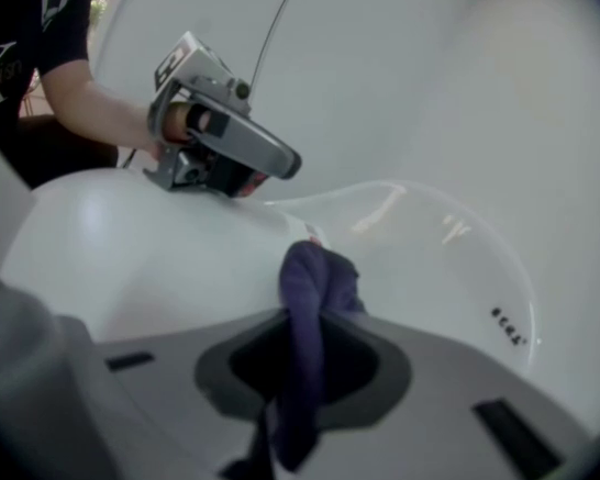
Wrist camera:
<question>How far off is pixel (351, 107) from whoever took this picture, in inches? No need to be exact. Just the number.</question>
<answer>21</answer>
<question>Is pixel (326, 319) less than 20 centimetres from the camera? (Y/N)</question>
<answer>Y.</answer>
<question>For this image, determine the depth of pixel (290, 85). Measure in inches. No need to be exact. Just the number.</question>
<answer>19</answer>
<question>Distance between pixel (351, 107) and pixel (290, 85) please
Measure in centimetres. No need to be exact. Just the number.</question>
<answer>26</answer>
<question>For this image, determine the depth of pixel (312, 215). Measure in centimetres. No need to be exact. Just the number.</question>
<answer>31</answer>
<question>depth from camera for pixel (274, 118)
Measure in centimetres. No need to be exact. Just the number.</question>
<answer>56</answer>
